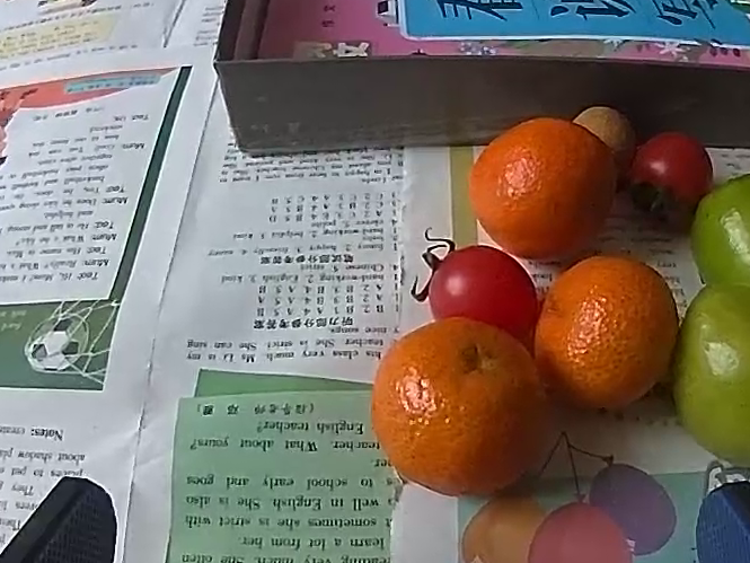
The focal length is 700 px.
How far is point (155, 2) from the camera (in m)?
0.317
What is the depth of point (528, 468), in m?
0.157
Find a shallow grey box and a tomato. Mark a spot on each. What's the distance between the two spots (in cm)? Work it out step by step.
Shallow grey box: at (416, 96), depth: about 22.5 cm
Tomato: at (479, 284), depth: about 17.9 cm
Difference in the image plane: about 6.4 cm
Depth difference = 22.5 - 17.9 = 4.6 cm
Straight-line distance = sqrt(difference in the image plane^2 + depth difference^2) = sqrt(6.4^2 + 4.6^2) = 7.9 cm
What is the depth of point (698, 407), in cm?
16.1
